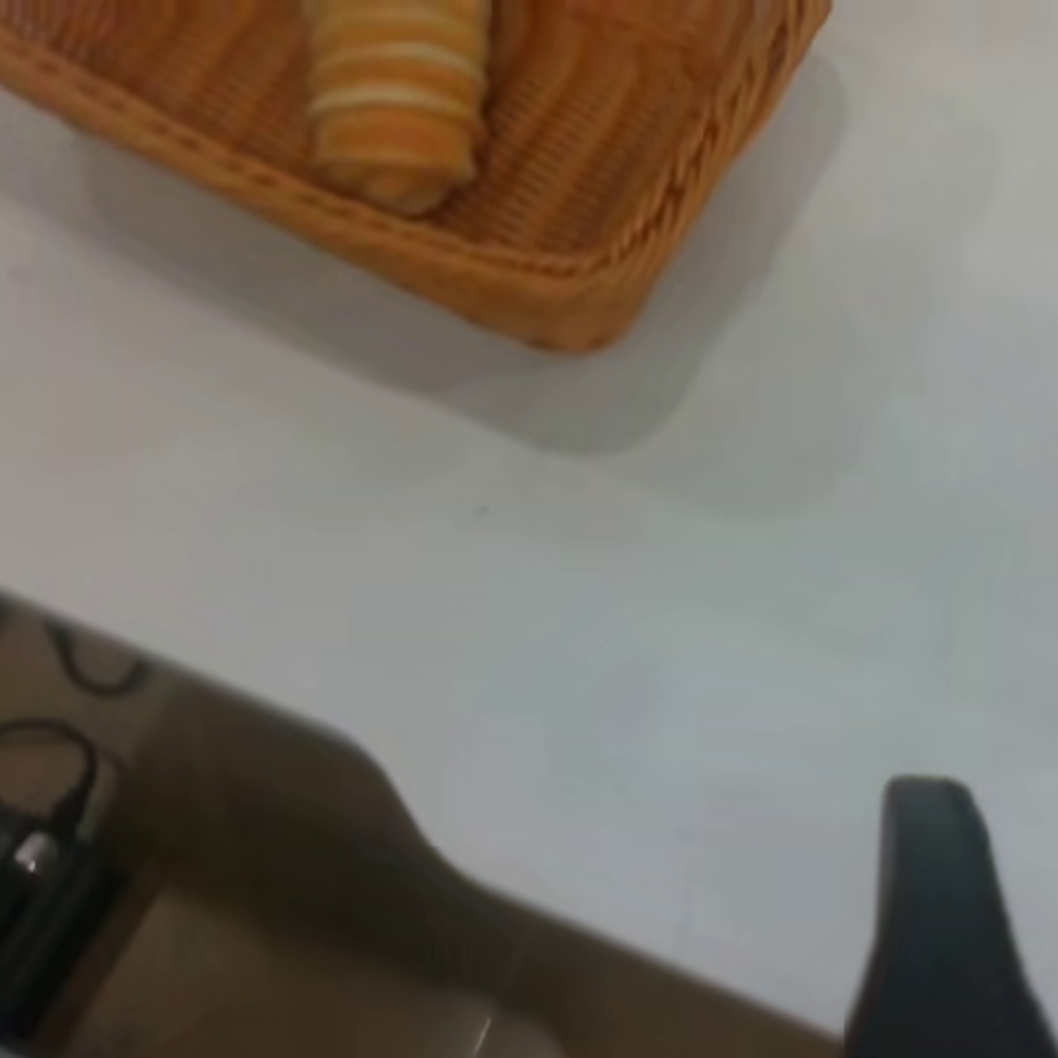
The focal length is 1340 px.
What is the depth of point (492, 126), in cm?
49.1
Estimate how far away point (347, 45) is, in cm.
44.2
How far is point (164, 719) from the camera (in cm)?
132.5
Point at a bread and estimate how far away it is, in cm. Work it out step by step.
Location: (397, 91)
Edges: (307, 108), (481, 108)
Apparent span = 481 - 307 = 174 px
Actual span: about 5.7 cm
Depth = focal length * actual span / apparent span = 1340 * 5.7 / 174 = 43.9 cm
